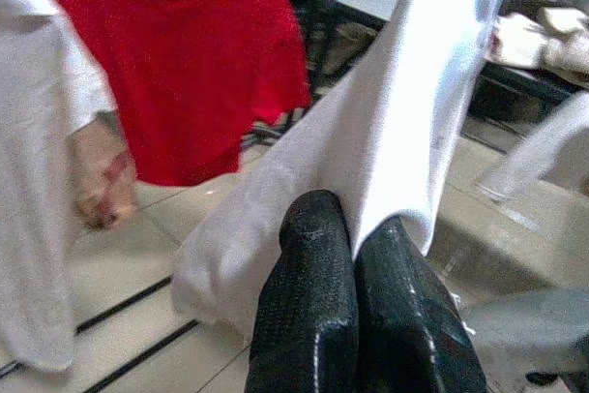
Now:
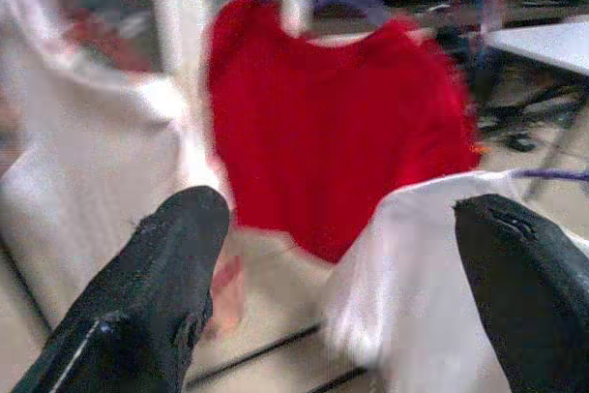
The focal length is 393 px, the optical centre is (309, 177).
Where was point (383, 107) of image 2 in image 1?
[240, 34]
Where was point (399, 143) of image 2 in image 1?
[255, 67]
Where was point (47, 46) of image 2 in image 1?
out of view
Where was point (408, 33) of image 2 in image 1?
out of view
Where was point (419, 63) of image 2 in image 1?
out of view
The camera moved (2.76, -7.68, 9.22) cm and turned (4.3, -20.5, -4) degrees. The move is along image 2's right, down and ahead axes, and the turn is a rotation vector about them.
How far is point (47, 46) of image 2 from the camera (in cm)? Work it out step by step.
Match in image 1: out of view, so can't triangulate
Estimated depth ≈ 32.6 cm
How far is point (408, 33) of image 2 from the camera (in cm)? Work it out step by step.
Match in image 1: out of view, so can't triangulate
Estimated depth ≈ 42.8 cm
